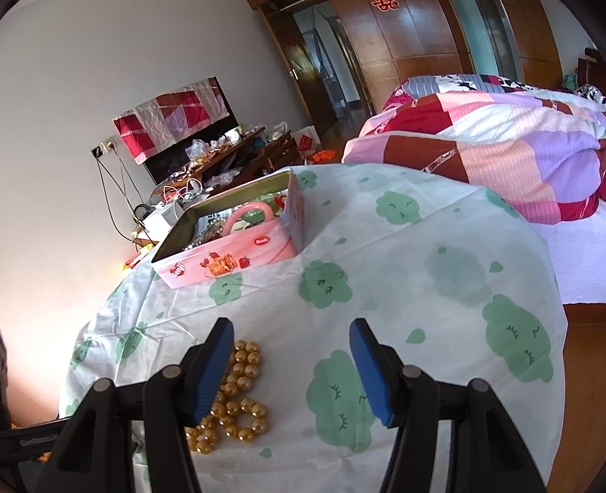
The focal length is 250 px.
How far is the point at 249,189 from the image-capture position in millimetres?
385

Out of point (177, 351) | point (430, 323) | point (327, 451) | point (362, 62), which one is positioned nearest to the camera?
point (327, 451)

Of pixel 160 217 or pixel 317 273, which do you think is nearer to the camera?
pixel 317 273

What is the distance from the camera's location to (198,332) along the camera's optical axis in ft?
0.737

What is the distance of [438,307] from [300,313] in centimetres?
10.9

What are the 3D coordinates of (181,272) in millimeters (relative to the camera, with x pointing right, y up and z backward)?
(-151, -32, -286)

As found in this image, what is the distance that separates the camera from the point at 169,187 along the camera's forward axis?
1.353 meters

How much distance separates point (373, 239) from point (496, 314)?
139 millimetres

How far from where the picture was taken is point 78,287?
1019 millimetres

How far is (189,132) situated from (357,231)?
1.661 m

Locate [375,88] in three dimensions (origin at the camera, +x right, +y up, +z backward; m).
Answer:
(0.882, 1.872, -2.446)

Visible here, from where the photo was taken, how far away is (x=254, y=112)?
7.147ft

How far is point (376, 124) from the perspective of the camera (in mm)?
841

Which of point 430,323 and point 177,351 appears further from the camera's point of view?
point 177,351

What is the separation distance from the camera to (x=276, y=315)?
210 mm

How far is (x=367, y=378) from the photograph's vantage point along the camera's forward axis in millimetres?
83

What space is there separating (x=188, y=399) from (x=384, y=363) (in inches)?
2.65

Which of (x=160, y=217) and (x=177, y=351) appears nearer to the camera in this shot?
(x=177, y=351)

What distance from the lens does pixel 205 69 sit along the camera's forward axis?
5.453 ft

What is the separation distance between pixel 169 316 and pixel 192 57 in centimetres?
227.7

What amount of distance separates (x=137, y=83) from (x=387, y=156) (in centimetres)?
180.8

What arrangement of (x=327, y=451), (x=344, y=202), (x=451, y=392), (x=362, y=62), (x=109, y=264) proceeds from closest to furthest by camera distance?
(x=451, y=392) < (x=327, y=451) < (x=344, y=202) < (x=109, y=264) < (x=362, y=62)

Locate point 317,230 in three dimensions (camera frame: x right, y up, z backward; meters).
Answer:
(0.017, 0.019, -0.289)
